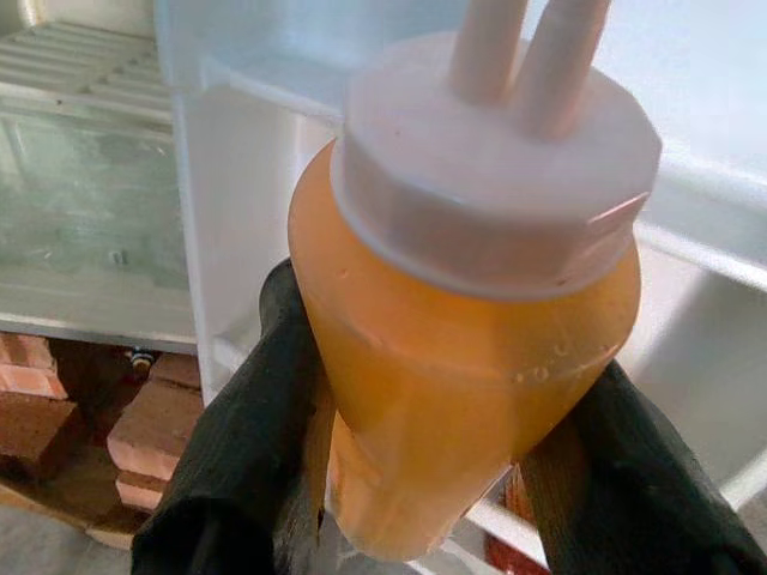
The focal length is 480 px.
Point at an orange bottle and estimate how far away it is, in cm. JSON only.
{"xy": [466, 361], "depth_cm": 5.3}
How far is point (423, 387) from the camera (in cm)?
5.6
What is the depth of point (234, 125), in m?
0.284
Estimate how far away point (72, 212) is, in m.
0.578
